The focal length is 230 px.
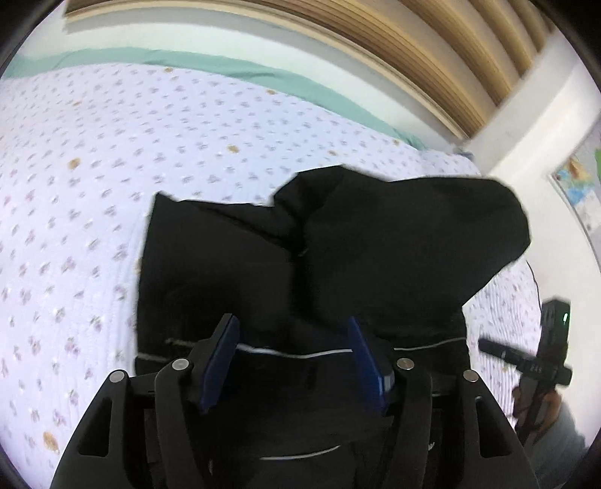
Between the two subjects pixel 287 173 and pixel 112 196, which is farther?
pixel 287 173

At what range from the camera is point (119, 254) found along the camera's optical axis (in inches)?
7.77

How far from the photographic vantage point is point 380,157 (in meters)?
0.491

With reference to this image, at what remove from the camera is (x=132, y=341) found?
16.6cm

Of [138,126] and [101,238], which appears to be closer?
[101,238]

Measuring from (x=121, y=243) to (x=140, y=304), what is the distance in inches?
3.36

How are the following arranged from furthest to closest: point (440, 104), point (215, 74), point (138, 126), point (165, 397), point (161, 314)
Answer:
point (440, 104), point (215, 74), point (138, 126), point (161, 314), point (165, 397)

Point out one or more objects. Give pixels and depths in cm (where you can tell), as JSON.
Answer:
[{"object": "green band", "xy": [225, 64]}, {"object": "pale flowered sheet", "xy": [113, 169], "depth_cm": 23.2}, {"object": "black jacket", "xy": [225, 256]}, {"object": "map poster", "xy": [579, 184]}]

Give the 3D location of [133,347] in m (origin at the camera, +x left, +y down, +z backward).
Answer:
(0.154, 0.088, -0.164)

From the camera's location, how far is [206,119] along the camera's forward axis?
13.74 inches

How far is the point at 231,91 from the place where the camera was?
0.392 meters

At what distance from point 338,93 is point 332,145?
0.238 meters

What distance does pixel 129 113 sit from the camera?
27.5cm

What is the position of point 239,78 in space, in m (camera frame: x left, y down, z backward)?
(0.134, -0.409, -0.415)

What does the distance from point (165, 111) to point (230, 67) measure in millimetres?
227

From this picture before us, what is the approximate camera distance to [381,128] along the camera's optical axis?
1.880ft

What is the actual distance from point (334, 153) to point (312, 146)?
0.050 m

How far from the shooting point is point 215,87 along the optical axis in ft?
1.233
